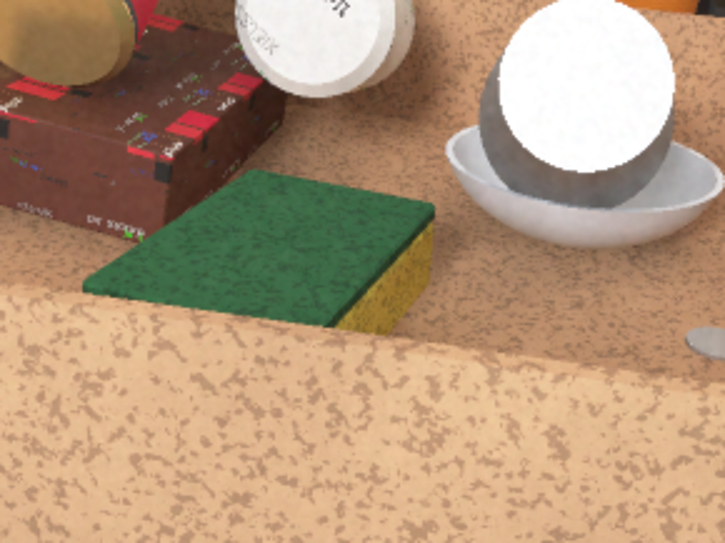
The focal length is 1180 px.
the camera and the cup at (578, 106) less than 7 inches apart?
no

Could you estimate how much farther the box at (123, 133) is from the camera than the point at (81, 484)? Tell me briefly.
I'd say 7.1 inches.

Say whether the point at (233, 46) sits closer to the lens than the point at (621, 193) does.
no

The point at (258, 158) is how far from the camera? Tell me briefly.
About 22.1 inches from the camera.

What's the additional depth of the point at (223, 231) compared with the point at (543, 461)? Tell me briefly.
5.9 inches farther.

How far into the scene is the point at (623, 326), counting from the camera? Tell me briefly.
About 16.6 inches.

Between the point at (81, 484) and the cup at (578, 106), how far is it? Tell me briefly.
I'd say 7.6 inches.

